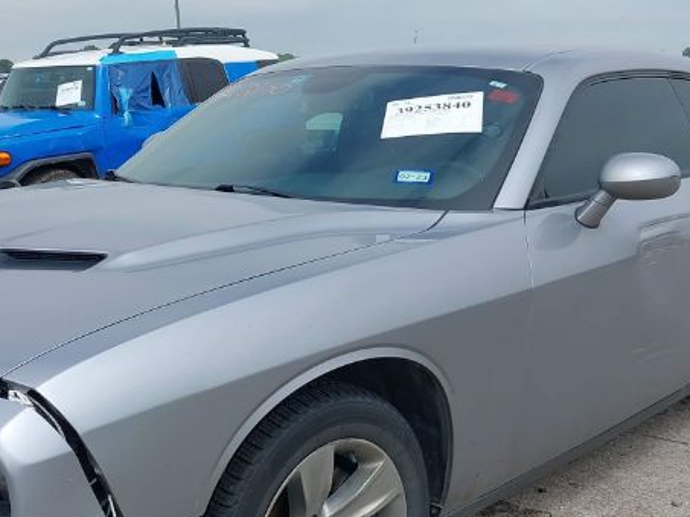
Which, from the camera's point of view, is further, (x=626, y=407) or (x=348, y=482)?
(x=626, y=407)

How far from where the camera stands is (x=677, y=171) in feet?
9.49

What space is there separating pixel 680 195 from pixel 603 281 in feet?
2.18

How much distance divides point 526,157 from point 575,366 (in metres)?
0.61

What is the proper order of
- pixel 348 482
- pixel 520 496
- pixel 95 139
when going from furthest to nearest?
1. pixel 95 139
2. pixel 520 496
3. pixel 348 482

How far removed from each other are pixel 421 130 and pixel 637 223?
713mm

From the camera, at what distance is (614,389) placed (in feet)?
10.4

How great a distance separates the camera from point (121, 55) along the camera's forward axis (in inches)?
368

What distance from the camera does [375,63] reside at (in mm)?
3592

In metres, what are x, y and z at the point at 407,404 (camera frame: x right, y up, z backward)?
(0.16, -0.37, -2.61)

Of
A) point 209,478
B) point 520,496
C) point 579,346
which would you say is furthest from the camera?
point 520,496

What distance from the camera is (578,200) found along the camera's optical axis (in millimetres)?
3095

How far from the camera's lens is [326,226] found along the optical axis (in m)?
2.67

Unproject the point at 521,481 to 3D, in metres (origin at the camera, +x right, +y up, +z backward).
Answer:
(0.51, -0.64, -2.98)

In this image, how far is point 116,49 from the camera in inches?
387

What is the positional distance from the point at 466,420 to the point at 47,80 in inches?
306

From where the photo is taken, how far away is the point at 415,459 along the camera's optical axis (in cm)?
248

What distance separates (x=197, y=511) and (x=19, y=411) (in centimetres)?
43

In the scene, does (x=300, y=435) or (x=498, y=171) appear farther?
(x=498, y=171)

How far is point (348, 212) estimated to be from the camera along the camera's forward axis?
2827 mm

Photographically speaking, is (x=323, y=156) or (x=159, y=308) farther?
(x=323, y=156)

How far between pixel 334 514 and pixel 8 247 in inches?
40.1

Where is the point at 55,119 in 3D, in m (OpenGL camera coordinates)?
(-2.48, 1.19, -8.77)
